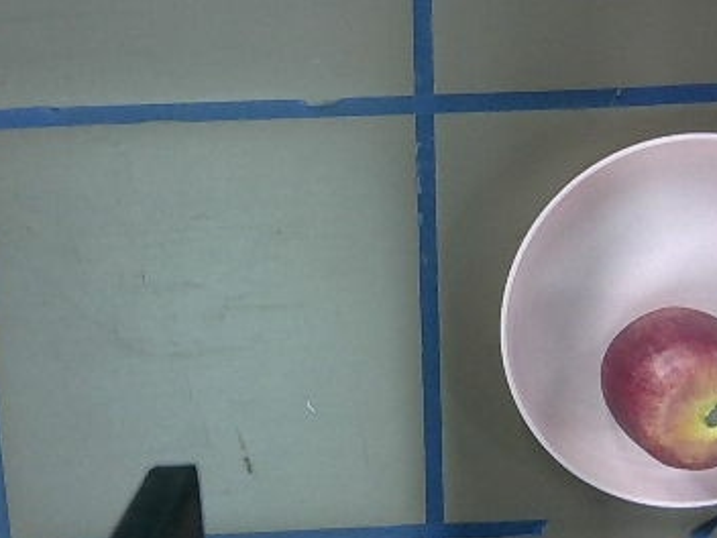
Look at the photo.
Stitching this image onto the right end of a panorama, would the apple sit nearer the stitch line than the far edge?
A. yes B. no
B.
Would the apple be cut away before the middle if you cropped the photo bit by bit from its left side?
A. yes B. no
B.
